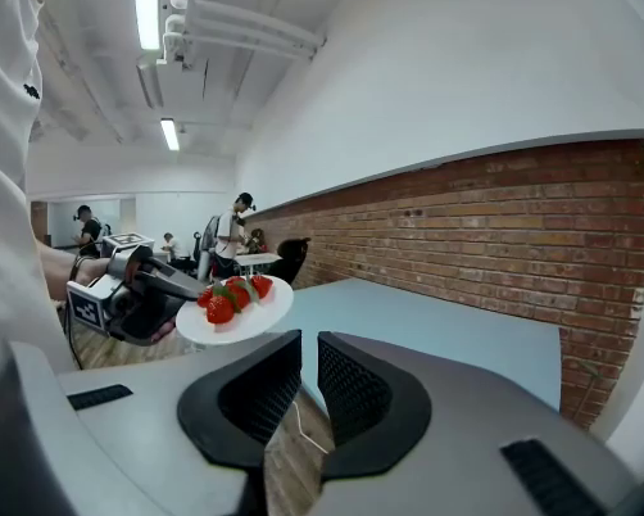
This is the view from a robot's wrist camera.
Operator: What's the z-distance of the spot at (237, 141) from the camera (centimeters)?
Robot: around 325.2 cm
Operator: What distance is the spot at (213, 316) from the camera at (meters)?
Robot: around 0.208 m
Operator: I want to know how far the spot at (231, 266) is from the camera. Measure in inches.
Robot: around 93.1 in
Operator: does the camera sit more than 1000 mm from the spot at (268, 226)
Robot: yes
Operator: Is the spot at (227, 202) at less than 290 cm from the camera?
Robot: no
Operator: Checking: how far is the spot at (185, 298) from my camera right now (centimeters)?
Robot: around 23.3 cm
